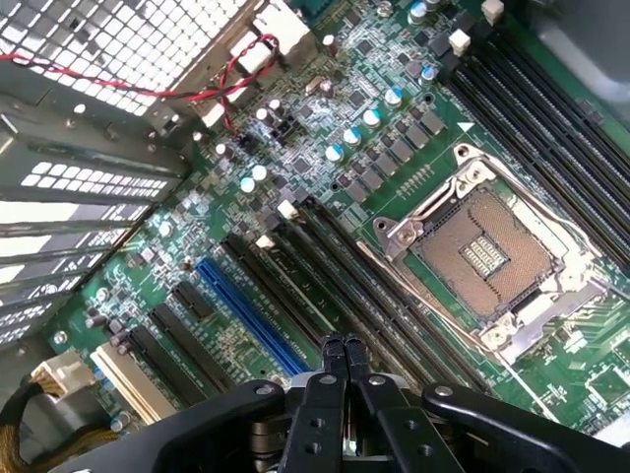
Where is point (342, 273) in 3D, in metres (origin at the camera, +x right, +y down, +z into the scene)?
(0.015, 0.018, 0.211)

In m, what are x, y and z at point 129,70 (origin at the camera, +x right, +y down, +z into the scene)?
(-0.075, -0.069, 0.156)

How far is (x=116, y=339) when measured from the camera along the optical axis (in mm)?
225

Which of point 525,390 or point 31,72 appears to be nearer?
point 31,72

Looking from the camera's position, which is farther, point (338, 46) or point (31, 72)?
point (338, 46)

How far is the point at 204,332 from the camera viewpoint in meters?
0.228

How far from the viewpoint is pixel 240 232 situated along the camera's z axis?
0.725 feet

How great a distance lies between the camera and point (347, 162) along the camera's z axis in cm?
20.9

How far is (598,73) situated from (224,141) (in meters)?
0.190

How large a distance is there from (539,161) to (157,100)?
0.189m

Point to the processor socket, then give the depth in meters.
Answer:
(490, 253), 0.200 meters

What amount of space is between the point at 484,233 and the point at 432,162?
0.045m

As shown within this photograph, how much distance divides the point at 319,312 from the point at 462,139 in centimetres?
11.9

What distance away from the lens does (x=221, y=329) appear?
0.226 m

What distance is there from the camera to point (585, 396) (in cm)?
19.8

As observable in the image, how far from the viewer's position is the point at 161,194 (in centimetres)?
21.8

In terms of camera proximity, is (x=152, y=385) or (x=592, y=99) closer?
(x=592, y=99)

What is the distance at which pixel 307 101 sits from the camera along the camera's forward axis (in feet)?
0.691
